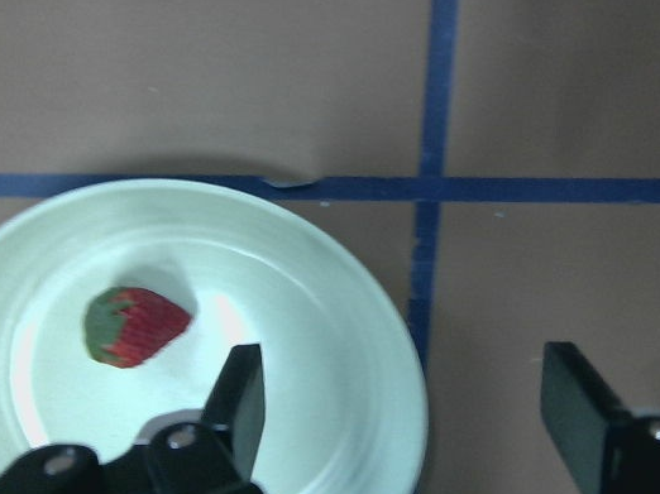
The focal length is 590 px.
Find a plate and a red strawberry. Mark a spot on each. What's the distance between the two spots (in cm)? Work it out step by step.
Plate: at (264, 278), depth ≈ 23.0 cm
Red strawberry: at (129, 322), depth ≈ 21.2 cm
Gap in the image plane ≈ 4.8 cm
Depth gap = 23.0 − 21.2 = 1.8 cm
Distance = √(gap in the image plane² + depth gap²) = √(4.8² + 1.8²) = 5.1 cm
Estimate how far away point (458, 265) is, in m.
0.233
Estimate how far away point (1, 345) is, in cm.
23.6
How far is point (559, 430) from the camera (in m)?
0.135
